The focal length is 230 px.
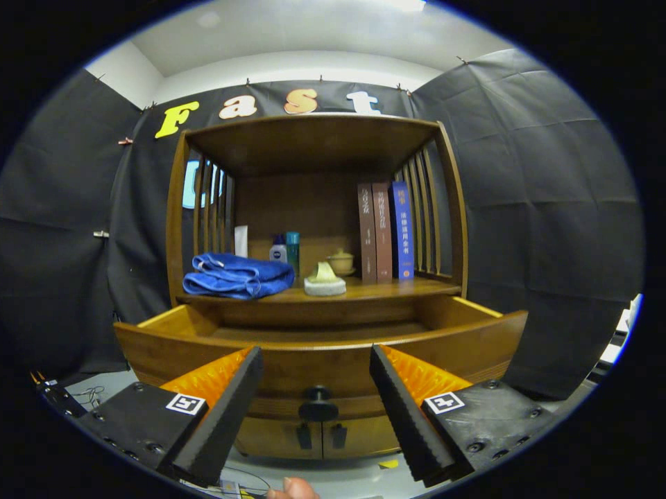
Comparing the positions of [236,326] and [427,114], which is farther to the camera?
[427,114]

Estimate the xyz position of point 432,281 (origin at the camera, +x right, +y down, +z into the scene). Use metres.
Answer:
(0.217, 0.076, 0.457)

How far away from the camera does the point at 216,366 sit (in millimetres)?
100

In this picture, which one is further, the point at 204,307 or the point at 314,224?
the point at 314,224

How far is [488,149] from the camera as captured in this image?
744 mm

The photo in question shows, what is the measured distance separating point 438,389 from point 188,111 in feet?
5.585

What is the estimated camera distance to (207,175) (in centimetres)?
48.3

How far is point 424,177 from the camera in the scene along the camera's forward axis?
0.515 metres

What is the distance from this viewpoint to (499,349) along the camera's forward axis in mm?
184

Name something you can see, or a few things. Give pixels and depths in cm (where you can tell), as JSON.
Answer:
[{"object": "round black knob", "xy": [318, 403]}, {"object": "wooden bench", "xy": [397, 287], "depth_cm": 41.5}, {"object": "small white bottle", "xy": [278, 249], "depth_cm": 63.6}, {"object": "folded blue towel", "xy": [237, 275], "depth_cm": 38.0}, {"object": "small beige lidded pot", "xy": [341, 261], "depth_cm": 59.9}, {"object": "curved brown wooden drawer", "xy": [320, 353], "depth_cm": 17.3}]

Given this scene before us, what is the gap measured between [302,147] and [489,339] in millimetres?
551

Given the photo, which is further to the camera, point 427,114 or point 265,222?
point 427,114

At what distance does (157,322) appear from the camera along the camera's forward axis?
252 millimetres

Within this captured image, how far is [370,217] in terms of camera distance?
541mm

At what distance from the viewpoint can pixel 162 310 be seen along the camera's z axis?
3.143 feet

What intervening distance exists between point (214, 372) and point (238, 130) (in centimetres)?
46.8

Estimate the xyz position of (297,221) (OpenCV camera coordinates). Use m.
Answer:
(-0.109, -0.100, 0.691)

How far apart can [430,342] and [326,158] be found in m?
0.558
